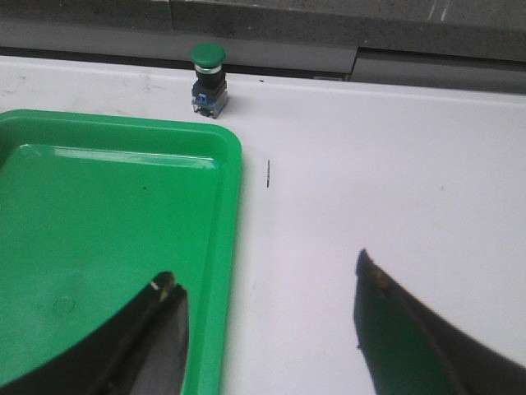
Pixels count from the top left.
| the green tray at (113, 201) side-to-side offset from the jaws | 146 millimeters left |
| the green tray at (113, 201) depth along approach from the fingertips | 262 millimeters |
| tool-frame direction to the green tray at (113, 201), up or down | down |
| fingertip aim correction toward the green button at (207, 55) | 61 millimeters left / 51 millimeters up |
